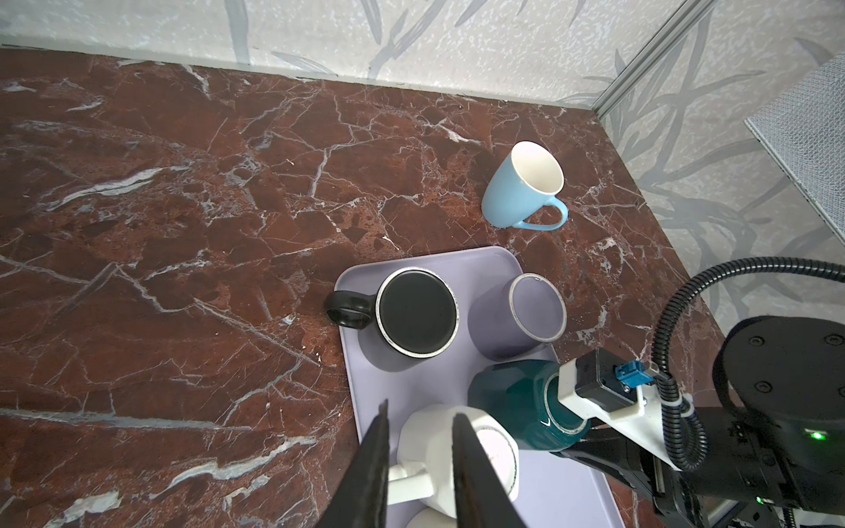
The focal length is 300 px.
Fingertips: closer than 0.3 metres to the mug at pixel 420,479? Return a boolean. True
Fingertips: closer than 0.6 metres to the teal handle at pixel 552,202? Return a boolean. True
